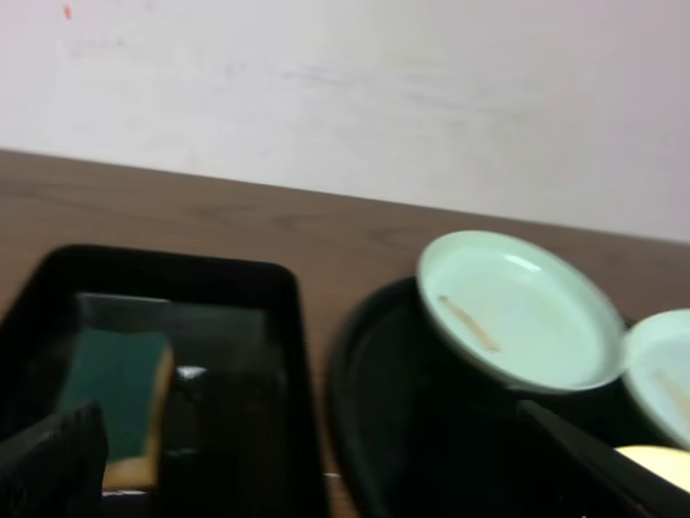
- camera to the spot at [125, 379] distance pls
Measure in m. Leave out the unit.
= 0.257
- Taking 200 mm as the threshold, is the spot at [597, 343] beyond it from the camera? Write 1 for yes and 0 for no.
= 1
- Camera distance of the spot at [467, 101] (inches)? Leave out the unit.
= 23.2
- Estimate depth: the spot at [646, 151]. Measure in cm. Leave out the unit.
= 67.1
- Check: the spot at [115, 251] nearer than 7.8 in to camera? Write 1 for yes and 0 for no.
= 0
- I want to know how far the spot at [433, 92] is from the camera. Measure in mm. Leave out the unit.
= 576
